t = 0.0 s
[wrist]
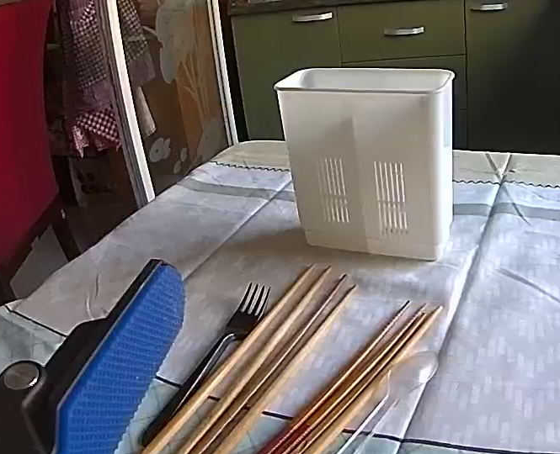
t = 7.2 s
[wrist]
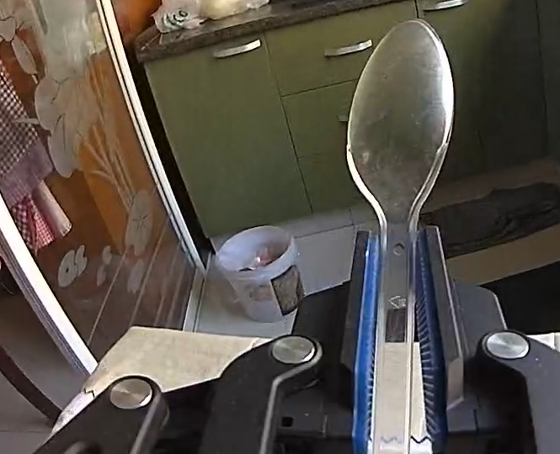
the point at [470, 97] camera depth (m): 1.562
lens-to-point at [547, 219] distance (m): 1.510
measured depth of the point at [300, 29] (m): 1.469
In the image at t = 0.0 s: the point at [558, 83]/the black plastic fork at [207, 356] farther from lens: point at [558, 83]
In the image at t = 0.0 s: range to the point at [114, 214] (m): 2.203
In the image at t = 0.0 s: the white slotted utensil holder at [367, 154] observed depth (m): 0.412
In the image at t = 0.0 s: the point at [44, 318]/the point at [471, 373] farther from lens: point at [44, 318]
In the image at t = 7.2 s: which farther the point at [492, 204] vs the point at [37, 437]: point at [492, 204]
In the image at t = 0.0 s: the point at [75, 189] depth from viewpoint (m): 2.292
